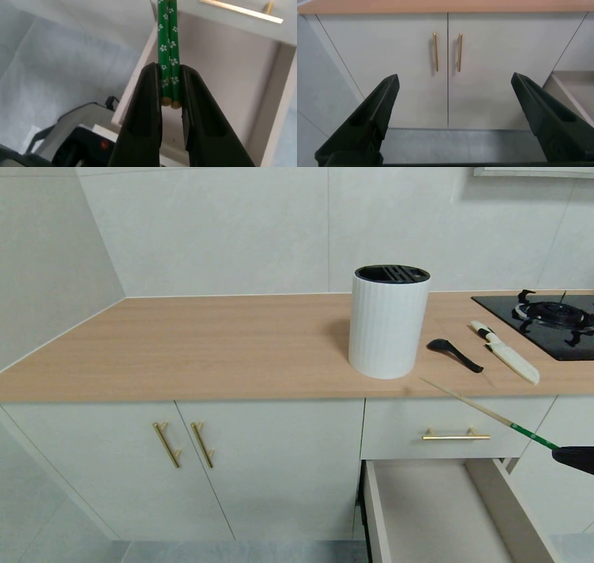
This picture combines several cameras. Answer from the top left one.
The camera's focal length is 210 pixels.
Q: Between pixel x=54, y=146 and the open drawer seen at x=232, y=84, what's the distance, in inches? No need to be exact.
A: It comes to 27 inches.
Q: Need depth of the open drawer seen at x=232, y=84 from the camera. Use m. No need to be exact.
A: The open drawer seen at x=232, y=84 sits about 0.64 metres away.
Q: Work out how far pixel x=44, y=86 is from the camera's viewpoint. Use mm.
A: It's about 1161 millimetres away.
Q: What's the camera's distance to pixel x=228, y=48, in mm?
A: Around 657 millimetres.
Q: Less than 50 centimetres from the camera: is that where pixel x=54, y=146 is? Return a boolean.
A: false
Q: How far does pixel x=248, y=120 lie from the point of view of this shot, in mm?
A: Roughly 610 millimetres from the viewpoint.
